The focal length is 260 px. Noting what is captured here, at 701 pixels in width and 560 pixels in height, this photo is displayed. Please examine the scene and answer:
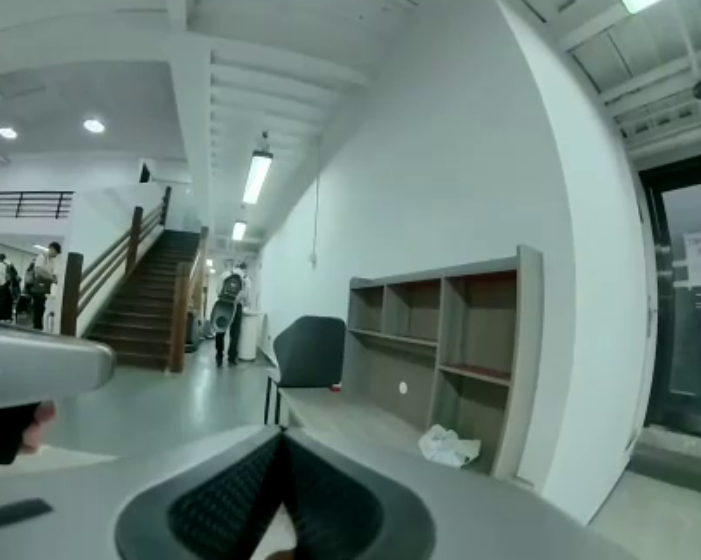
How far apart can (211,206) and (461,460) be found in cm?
423.2

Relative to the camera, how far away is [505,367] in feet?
2.35

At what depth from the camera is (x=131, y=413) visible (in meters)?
1.26

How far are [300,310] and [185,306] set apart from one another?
1.37m

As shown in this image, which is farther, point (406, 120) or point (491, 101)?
point (406, 120)

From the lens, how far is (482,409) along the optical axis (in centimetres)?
74.6

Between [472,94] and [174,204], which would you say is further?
[174,204]

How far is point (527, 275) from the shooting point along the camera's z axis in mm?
613

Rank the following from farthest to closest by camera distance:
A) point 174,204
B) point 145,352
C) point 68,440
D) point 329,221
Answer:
point 174,204, point 145,352, point 329,221, point 68,440

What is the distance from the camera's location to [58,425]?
2.664 ft

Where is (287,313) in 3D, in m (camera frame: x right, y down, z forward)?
(-0.720, 0.393, 2.952)

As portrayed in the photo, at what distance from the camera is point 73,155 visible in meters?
3.40

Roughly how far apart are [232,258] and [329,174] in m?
3.15

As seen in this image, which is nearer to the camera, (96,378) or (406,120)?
(96,378)

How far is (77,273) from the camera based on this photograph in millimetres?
1969

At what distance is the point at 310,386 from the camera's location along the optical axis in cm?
138.9

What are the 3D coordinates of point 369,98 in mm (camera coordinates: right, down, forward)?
(173, -1221, 1624)

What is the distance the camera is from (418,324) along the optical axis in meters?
1.08

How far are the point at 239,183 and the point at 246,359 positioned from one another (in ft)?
8.53

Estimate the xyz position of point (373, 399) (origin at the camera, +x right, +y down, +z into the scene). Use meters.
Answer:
(0.129, 0.591, 1.248)

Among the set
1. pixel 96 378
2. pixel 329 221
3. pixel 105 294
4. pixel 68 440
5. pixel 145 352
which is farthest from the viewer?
pixel 105 294

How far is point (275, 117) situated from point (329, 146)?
0.59 metres

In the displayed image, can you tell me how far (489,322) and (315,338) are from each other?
0.88 metres
